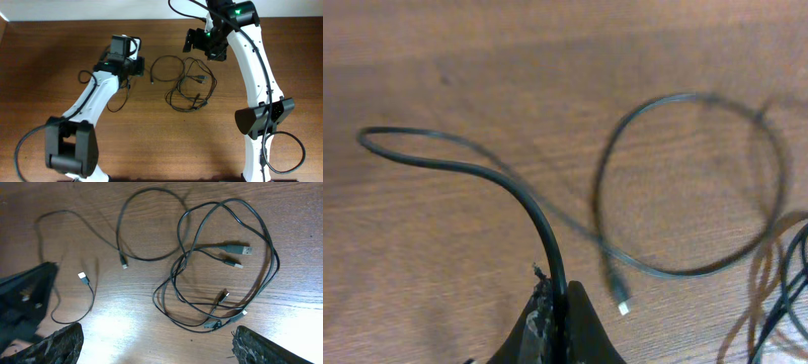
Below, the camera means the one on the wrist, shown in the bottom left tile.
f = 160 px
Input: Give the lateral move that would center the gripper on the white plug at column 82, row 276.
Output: 19.3 cm to the left
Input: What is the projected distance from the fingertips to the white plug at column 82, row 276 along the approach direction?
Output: approx. 28.9 cm
